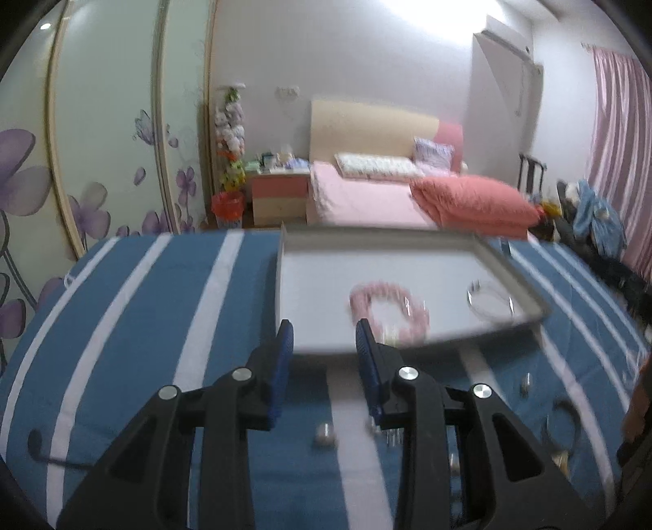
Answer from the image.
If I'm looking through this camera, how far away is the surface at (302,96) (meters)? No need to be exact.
1.7 m
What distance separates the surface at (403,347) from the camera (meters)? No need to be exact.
0.2 m
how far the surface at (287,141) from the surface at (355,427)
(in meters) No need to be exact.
2.1 m
